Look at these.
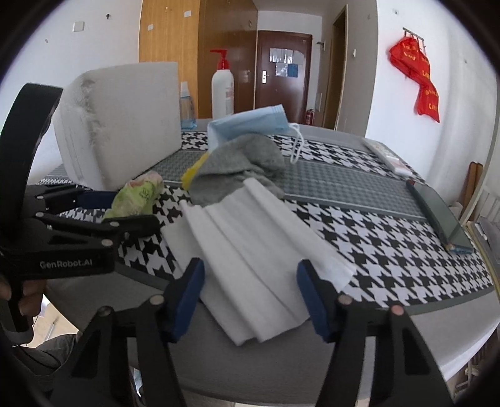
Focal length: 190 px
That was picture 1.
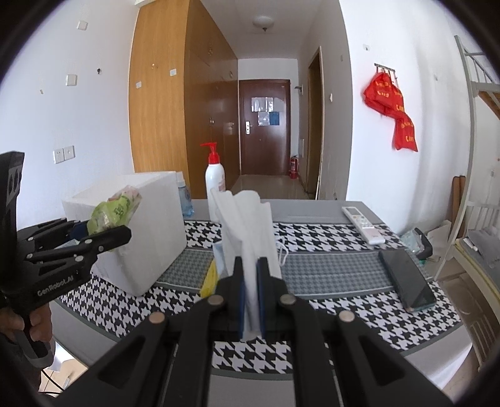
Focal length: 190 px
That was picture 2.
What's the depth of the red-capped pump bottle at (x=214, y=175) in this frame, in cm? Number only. 44.3
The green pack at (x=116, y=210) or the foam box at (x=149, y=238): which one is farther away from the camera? foam box
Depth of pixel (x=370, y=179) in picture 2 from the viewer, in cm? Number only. 125.2
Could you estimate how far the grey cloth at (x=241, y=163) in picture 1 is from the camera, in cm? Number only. 19.0
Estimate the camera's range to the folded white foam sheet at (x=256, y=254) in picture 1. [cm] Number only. 13.1
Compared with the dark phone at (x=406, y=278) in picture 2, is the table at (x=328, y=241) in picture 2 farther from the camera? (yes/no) Yes
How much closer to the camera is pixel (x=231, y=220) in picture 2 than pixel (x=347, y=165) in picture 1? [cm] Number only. 14.2
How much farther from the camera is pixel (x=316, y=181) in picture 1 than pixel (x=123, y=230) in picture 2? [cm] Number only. 8.6
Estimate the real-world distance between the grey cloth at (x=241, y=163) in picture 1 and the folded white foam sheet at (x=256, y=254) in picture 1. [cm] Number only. 10.0
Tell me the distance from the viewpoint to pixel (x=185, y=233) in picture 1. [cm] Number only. 15.2
